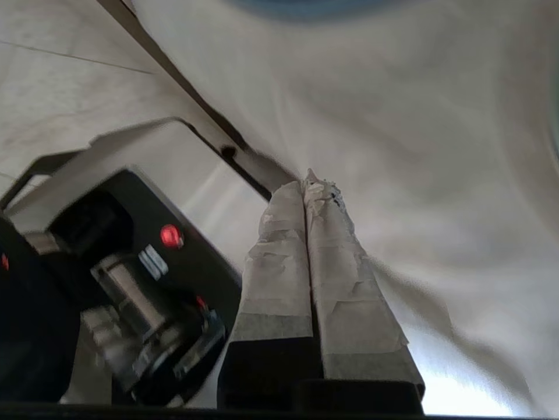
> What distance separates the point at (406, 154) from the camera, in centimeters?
That's 20.8 cm.
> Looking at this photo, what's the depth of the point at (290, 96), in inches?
The depth is 9.2 in.
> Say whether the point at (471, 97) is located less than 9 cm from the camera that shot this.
No
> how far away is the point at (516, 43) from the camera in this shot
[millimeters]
It's about 195 mm away.
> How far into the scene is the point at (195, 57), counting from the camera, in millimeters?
The point at (195, 57) sits about 267 mm away.
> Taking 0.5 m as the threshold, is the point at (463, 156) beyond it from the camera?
No
